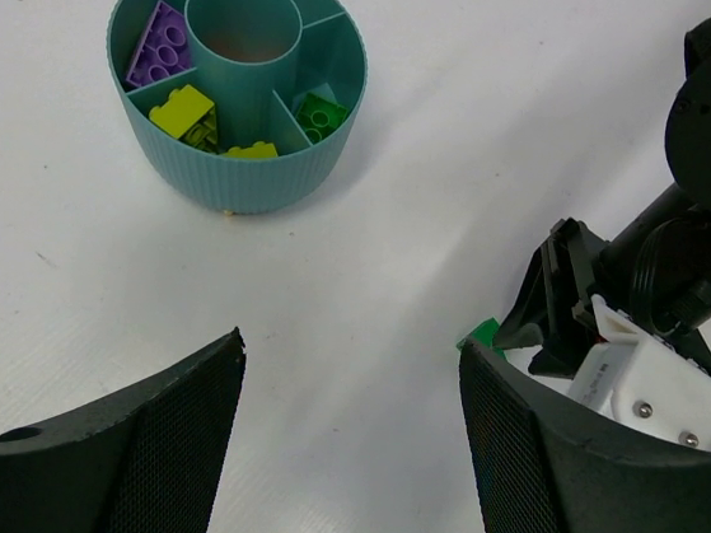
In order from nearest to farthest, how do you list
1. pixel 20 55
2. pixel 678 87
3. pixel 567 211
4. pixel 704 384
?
1. pixel 704 384
2. pixel 20 55
3. pixel 567 211
4. pixel 678 87

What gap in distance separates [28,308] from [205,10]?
0.21 m

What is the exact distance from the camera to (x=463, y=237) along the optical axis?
397 millimetres

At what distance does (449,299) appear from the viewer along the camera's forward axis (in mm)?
377

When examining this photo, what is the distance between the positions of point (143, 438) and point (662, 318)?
0.22m

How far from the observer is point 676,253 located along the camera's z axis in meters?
0.21

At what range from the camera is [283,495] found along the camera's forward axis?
0.31 m

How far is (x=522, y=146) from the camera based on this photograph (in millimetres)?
439

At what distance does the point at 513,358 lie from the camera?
1.209ft

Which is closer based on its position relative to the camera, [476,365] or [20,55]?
[476,365]

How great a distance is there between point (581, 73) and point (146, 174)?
409mm

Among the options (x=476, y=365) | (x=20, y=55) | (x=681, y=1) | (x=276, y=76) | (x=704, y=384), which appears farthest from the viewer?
(x=681, y=1)

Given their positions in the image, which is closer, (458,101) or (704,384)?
(704,384)

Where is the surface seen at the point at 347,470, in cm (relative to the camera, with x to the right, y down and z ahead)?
(-0.5, 13.4, 32.3)

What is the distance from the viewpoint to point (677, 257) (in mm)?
210

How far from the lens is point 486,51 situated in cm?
46.5

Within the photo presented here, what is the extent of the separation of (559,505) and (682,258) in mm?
182

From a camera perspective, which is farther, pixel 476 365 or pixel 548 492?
pixel 476 365

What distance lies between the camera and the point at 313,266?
363mm

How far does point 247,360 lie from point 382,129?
8.48 inches

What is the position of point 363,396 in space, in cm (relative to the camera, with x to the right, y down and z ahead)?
(0.5, 9.0, 34.1)

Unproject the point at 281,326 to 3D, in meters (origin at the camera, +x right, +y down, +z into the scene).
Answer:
(-0.051, 0.041, 0.345)

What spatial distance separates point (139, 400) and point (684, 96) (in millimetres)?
173
